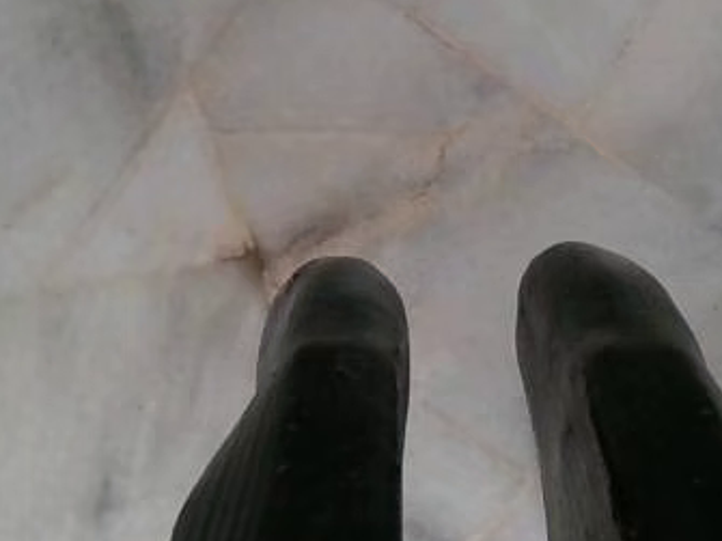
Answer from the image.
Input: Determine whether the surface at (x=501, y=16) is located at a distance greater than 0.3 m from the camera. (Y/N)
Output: Y.
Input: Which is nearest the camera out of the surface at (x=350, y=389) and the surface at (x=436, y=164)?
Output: The surface at (x=350, y=389).
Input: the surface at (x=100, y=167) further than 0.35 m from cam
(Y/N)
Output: Y.
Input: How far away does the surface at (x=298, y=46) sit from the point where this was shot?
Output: 0.668 m.
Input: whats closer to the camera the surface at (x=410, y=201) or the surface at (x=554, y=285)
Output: The surface at (x=554, y=285).
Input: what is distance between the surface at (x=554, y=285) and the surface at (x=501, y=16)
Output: 0.605 m.
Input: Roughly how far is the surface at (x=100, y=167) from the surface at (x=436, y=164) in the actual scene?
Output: 0.260 m.
